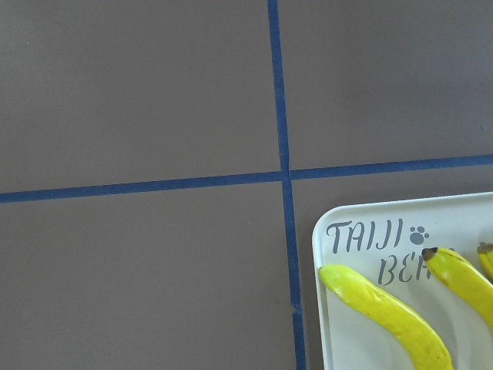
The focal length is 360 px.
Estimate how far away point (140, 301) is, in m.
0.362
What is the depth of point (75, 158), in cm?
36.1
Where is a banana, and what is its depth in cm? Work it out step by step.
Location: (445, 264)
Endpoints: (454, 292), (475, 270)
Size in pixels = √((475 − 454)² + (292 − 270)²) = 30 px
True size ≈ 2.9 cm
Depth = focal length × true size ÷ size in pixels = 360 × 2.9 ÷ 30 = 34.8 cm
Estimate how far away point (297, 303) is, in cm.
36.5
